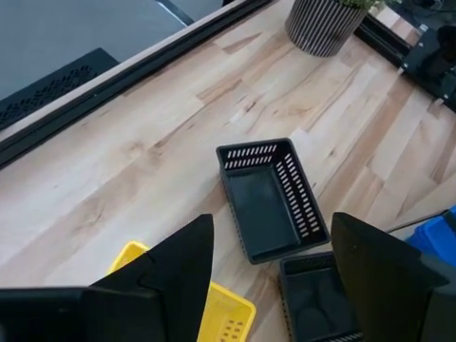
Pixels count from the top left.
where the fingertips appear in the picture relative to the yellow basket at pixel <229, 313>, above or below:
above
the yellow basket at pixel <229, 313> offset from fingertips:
left by 2.8 cm, down by 21.8 cm, forward by 18.4 cm
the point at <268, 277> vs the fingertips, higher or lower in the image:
lower
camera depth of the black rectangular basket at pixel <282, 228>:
43.7 cm
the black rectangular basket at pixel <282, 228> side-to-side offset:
right by 4.3 cm
